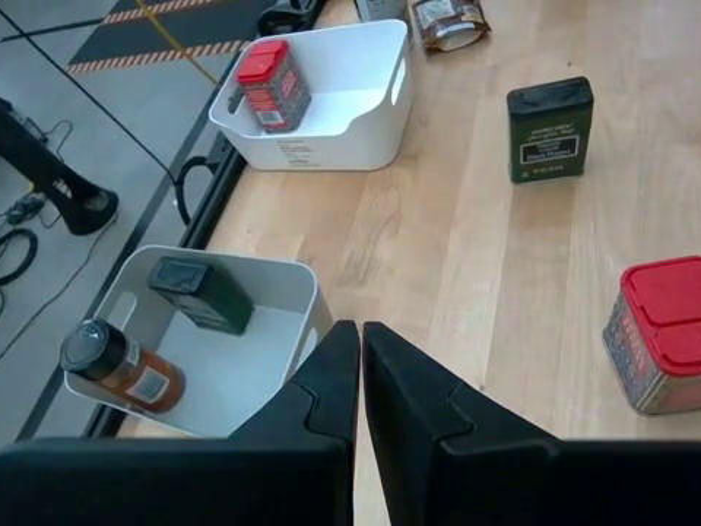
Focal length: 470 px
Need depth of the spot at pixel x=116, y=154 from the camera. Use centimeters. 218.6 centimeters
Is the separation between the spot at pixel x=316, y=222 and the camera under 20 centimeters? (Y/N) N
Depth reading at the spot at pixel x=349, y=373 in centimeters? 7.8 centimeters
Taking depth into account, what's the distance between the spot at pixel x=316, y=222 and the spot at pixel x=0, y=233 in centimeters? 230.2 centimeters
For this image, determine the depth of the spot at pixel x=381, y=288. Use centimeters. 41.4 centimeters
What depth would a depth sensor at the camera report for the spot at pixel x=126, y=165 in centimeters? 210.7 centimeters
